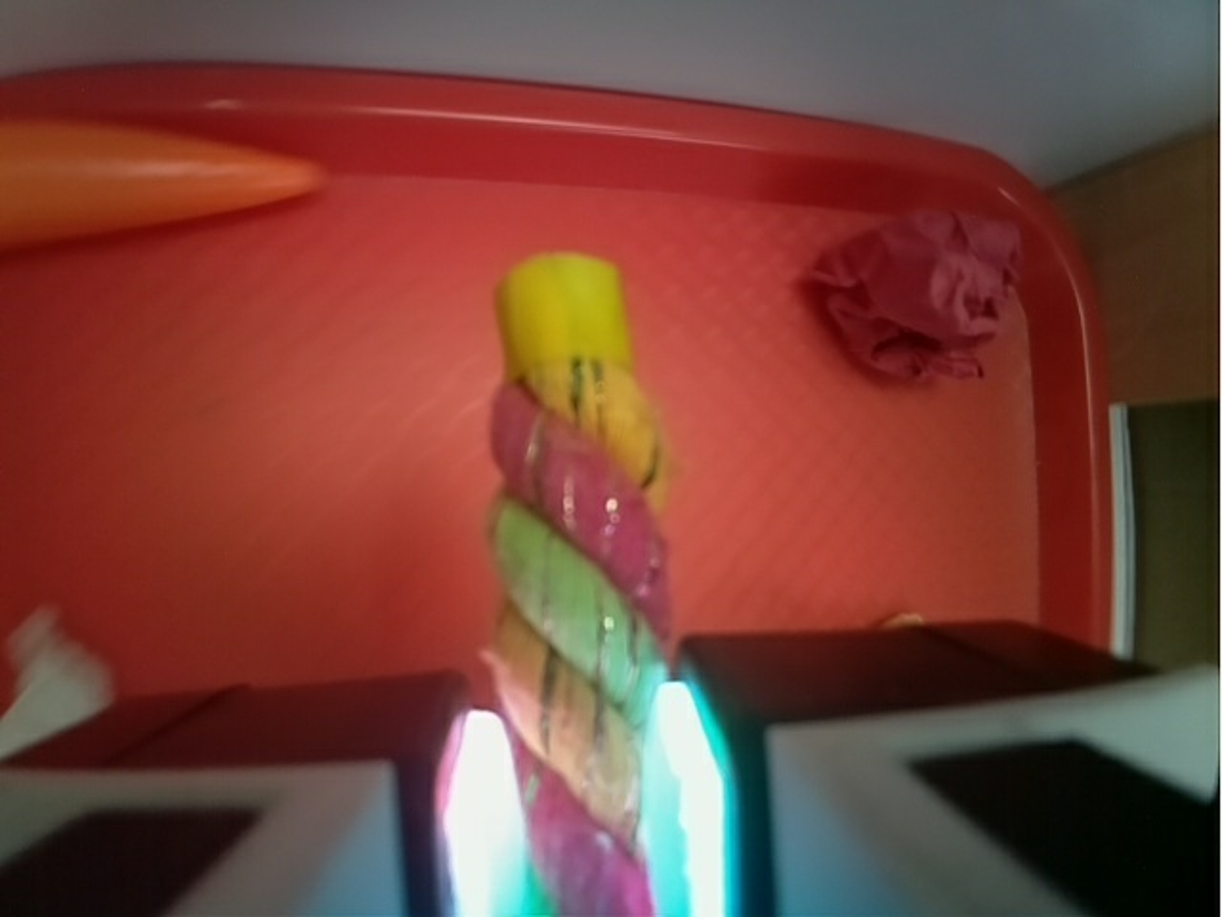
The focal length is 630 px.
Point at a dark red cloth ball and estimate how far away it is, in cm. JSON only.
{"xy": [919, 291], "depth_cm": 14.4}
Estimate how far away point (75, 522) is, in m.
0.131
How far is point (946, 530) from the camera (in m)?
0.189
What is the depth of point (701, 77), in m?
0.147
